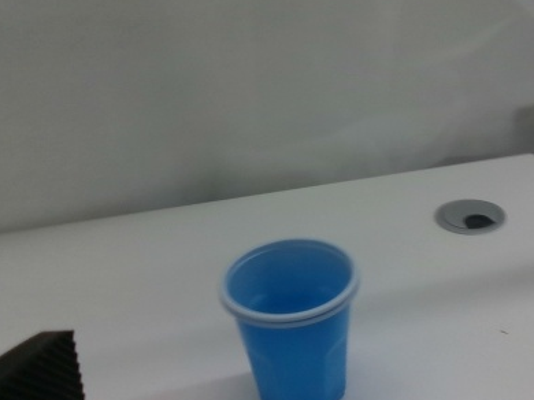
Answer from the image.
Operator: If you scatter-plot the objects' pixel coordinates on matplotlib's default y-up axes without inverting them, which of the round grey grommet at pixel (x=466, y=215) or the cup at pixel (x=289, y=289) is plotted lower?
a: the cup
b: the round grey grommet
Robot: b
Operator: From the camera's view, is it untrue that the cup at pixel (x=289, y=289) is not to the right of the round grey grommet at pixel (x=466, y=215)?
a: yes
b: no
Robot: b
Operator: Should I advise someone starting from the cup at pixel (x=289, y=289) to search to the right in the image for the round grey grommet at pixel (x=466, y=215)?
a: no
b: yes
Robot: b
